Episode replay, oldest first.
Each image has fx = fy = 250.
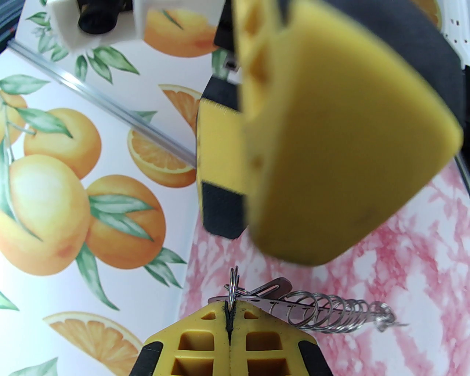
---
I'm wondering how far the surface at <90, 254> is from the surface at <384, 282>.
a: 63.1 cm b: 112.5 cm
a
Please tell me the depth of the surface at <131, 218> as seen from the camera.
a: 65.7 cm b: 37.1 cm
a
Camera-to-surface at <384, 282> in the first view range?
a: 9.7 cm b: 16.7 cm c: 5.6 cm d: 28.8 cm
d
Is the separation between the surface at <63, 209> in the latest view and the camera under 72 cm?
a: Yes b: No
a
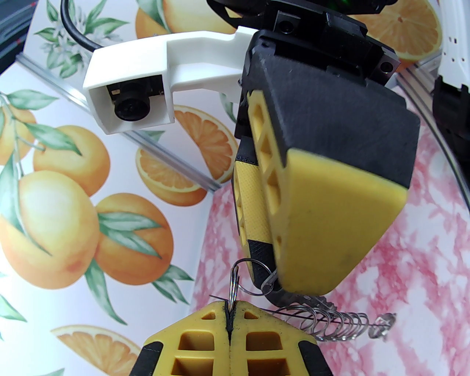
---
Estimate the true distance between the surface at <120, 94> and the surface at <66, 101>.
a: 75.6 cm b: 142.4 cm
a
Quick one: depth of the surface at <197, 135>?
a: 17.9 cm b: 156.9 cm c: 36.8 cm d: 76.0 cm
d
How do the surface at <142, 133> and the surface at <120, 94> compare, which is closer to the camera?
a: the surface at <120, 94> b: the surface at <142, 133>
a
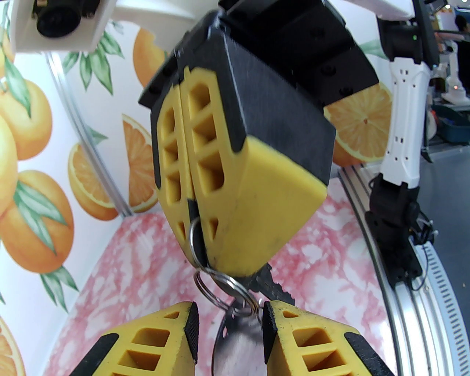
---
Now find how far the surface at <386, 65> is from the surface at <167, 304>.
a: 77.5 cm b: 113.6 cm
a
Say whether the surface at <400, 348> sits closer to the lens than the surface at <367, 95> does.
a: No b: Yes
b
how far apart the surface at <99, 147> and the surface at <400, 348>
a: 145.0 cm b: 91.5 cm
b
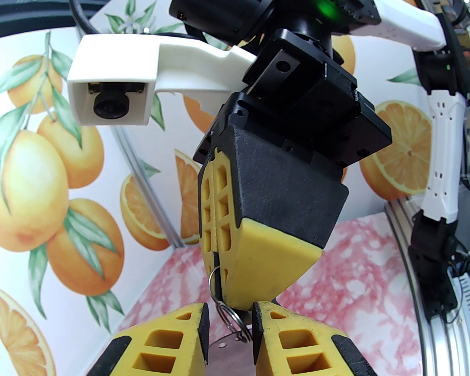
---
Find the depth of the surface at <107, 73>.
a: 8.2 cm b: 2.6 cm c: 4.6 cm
a
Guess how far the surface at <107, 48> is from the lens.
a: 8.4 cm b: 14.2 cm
a
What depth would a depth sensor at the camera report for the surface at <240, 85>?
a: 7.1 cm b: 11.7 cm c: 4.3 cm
b
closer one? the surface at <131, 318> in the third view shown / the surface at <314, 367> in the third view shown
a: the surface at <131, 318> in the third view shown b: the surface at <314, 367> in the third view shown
b
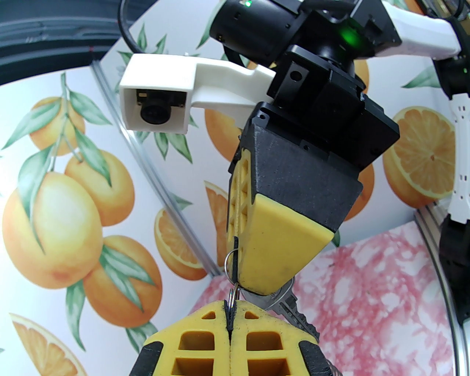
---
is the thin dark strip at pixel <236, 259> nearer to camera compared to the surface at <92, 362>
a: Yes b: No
a
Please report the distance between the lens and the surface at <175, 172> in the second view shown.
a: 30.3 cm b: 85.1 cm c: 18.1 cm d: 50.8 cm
b
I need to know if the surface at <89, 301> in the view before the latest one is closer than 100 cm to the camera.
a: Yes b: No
a
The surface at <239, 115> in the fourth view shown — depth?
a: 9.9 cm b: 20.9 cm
a
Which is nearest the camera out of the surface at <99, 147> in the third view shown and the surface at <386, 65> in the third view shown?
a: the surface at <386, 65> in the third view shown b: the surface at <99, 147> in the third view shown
a
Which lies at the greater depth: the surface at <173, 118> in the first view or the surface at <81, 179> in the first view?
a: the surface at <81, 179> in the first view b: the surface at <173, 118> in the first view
b
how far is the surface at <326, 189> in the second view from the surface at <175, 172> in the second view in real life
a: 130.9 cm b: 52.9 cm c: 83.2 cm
c
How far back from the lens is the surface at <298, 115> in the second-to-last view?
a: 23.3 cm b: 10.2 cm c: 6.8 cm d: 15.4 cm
b
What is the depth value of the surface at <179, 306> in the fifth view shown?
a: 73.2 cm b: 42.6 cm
a
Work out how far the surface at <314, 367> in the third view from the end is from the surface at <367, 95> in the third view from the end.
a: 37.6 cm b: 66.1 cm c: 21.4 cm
b
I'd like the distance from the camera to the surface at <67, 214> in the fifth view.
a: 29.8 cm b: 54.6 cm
b
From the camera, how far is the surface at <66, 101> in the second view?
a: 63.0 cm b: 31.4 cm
a
